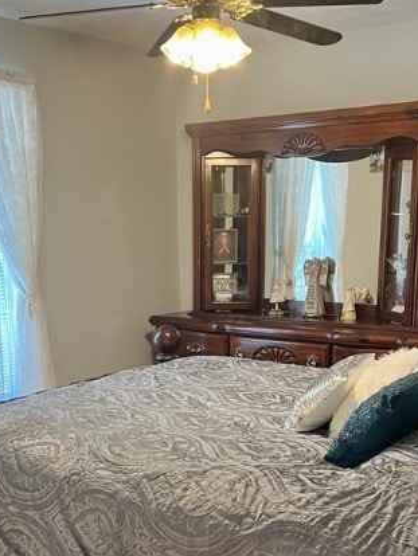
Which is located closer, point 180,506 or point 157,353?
point 180,506

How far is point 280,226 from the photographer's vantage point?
4.66 meters

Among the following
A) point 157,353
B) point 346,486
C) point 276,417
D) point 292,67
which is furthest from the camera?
point 292,67

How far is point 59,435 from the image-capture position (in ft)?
7.67

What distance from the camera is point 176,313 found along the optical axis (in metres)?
5.08

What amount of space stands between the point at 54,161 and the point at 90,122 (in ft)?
1.31

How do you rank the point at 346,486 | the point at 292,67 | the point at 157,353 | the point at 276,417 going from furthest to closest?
1. the point at 292,67
2. the point at 157,353
3. the point at 276,417
4. the point at 346,486

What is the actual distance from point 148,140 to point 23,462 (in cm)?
315

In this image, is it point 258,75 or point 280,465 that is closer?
point 280,465

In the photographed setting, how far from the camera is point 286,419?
2475mm

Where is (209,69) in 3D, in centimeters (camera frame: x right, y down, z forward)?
(0, -74, 273)

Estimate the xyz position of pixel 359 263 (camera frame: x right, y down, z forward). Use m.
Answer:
(0.90, -0.08, 4.38)

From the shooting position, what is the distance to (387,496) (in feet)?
5.72

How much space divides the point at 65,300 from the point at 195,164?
1200 millimetres

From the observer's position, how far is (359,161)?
172 inches

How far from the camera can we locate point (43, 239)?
4292mm

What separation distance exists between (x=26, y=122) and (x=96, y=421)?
2.15 metres

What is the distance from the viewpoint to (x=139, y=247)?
4.93 m

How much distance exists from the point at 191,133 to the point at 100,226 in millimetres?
825

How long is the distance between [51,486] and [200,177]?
2.92 m

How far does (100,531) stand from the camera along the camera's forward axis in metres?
2.00

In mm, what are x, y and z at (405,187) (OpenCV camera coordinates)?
(1107, -504, 4179)

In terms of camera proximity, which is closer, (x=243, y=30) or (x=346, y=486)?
(x=346, y=486)
